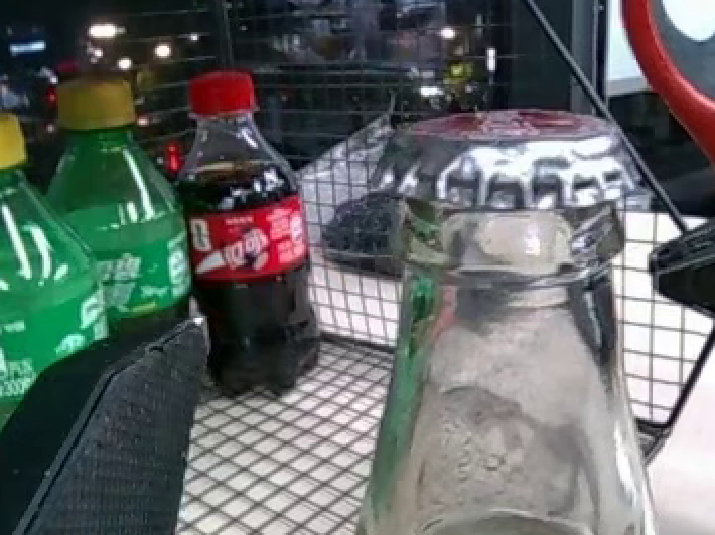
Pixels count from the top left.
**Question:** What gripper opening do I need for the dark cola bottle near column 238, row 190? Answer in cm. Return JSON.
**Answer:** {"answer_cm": 5.5}

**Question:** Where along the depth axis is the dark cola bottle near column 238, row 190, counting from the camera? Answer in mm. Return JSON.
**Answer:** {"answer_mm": 369}

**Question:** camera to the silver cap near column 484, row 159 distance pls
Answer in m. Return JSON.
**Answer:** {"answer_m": 0.095}

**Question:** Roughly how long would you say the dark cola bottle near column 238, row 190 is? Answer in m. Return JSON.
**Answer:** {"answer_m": 0.155}

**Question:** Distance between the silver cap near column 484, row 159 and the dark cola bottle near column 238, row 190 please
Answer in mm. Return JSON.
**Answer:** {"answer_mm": 291}

